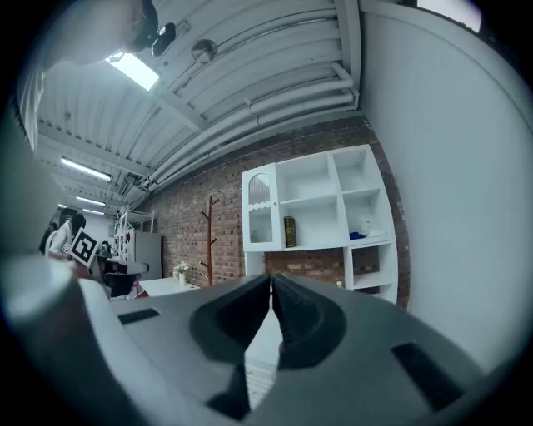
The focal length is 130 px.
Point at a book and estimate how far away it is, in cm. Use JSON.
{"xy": [288, 231], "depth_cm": 89.0}
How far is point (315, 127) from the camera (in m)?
1.21
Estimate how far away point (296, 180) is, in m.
1.09
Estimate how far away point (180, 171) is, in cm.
180.6
